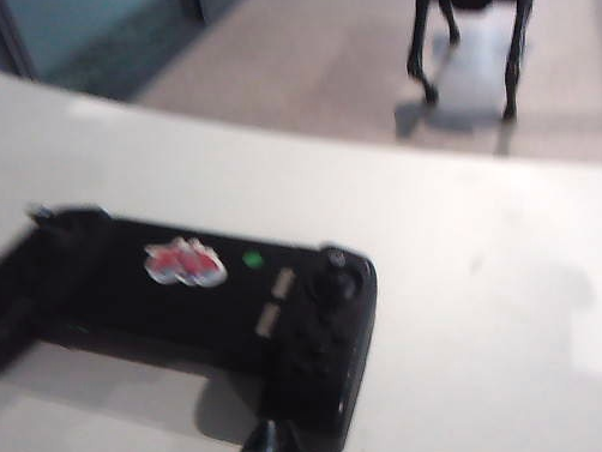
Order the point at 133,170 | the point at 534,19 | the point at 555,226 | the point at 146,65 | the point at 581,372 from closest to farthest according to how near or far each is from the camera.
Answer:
the point at 581,372
the point at 555,226
the point at 133,170
the point at 146,65
the point at 534,19

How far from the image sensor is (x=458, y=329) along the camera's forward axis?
0.30 m

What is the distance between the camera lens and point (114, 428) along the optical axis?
0.912ft

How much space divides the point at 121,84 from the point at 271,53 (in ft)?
1.95

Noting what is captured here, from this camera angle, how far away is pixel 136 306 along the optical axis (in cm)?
29.9

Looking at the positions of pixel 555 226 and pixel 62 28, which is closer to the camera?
pixel 555 226

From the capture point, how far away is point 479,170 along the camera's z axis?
1.326 ft

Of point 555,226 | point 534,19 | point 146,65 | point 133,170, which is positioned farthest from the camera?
point 534,19

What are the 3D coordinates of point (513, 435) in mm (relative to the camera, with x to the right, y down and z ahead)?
(101, 100, 258)

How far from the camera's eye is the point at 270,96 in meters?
1.92

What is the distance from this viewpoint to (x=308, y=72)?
2.03m

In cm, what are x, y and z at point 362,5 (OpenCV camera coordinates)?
(28.2, -100.7, 246.8)

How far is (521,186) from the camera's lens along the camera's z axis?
0.39 m

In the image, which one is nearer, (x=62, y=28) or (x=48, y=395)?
(x=48, y=395)

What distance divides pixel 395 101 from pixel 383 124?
0.15m

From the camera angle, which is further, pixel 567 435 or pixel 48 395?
pixel 48 395

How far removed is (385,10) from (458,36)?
41.8 cm

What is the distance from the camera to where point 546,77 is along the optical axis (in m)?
1.88

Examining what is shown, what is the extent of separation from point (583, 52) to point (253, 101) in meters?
1.24

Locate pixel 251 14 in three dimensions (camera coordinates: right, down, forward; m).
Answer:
(-0.224, -0.953, 2.466)

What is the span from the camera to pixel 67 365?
0.31 meters

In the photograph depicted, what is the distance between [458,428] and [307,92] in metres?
1.75

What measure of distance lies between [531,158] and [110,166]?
4.501 ft
